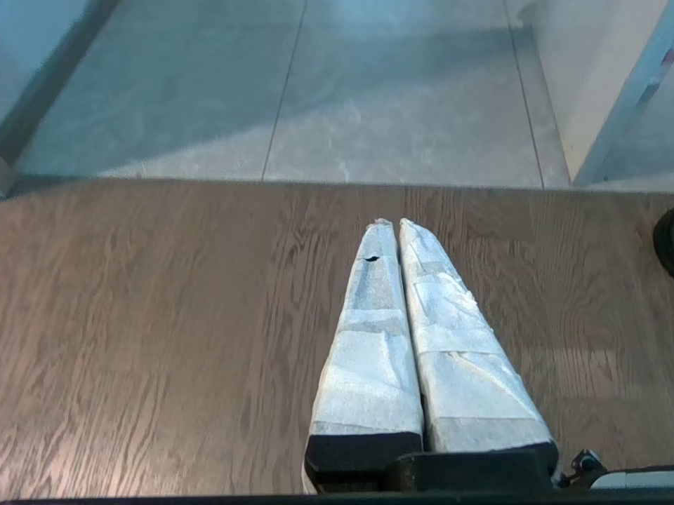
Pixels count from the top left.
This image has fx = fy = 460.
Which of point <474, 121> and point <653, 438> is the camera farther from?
point <474, 121>
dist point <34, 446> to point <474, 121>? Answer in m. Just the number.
1.11
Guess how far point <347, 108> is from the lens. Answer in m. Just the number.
1.16
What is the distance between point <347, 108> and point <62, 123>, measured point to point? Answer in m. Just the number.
0.73
